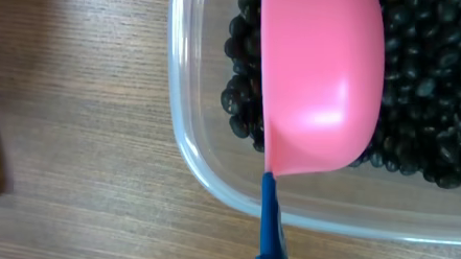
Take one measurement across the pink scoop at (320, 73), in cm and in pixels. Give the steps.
Physical size ≈ 3.9 cm
Opposite edges: (262, 73), (383, 73)
Size in pixels = 383 - 262 = 121 px
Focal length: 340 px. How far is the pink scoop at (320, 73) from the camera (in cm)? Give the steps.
Depth = focal length · physical size / size in pixels = 340 · 3.9 / 121 = 11.0 cm
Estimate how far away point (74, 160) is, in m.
0.231
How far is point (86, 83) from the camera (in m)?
0.209
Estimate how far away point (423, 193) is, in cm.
20.5
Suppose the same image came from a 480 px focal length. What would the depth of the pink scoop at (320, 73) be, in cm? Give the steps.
Depth = focal length · physical size / size in pixels = 480 · 3.9 / 121 = 15.5 cm
